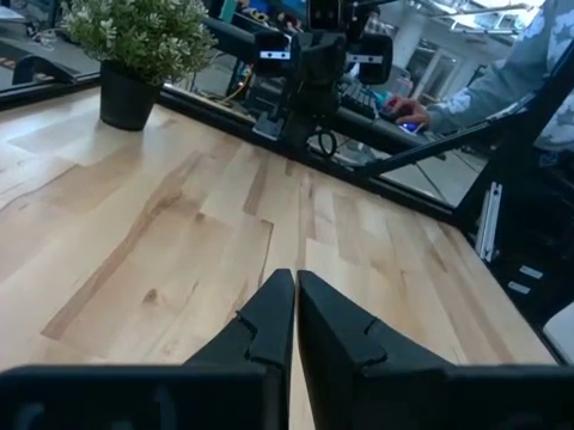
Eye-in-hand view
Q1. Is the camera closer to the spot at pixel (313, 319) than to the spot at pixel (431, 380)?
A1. no

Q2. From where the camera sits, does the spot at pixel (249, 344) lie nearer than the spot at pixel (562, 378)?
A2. no

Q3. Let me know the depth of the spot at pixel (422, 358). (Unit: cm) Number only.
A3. 6.1

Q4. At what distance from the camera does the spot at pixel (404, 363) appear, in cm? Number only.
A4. 5.8

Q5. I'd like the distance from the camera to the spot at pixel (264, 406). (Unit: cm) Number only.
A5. 3.5

